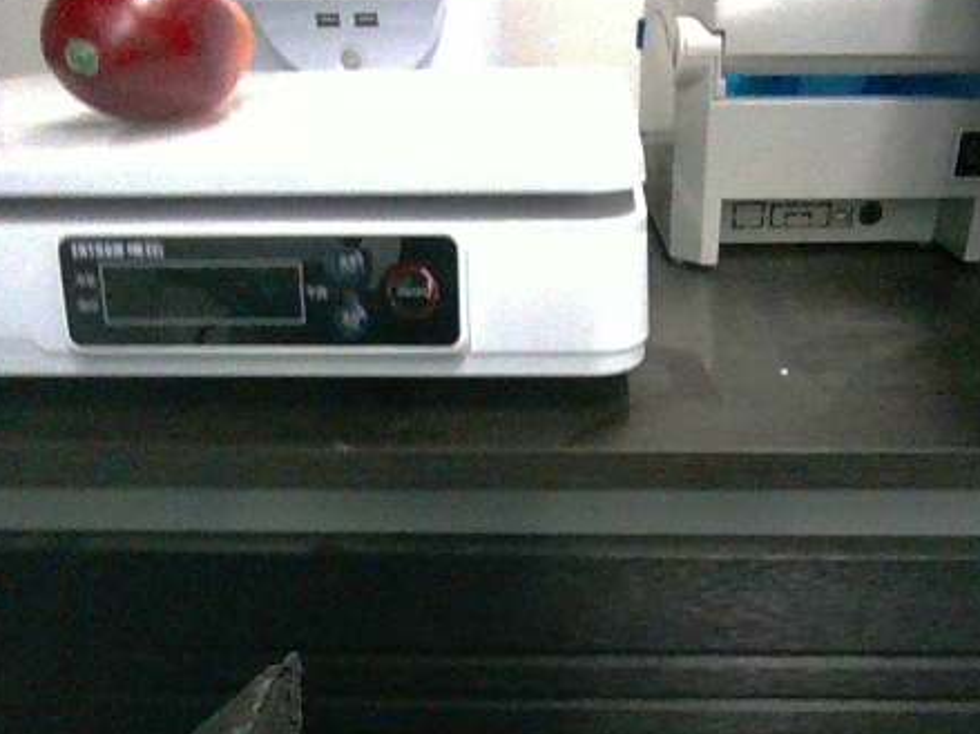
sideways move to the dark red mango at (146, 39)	left 16 cm
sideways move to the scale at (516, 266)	left 3 cm
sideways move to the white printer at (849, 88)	right 12 cm
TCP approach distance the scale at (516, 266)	22 cm
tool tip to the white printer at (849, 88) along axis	40 cm
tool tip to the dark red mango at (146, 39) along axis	27 cm
